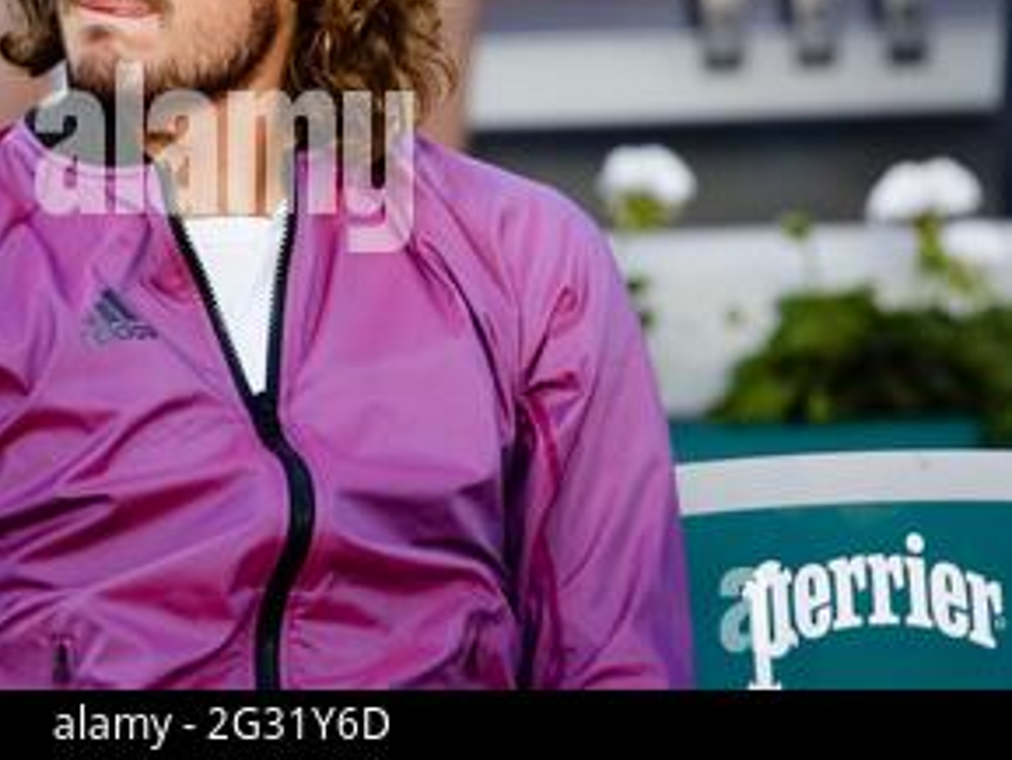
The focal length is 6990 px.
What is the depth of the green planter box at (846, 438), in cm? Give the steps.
Edges: (671, 442), (981, 438)
Physical size ~ 29.0 cm
Size in the image = sqrt((981 - 671)**2 + (442 - 438)**2) = 310 px
Distance = focal length * physical size / size in the image = 6990 * 29.0 / 310 = 653.9 cm
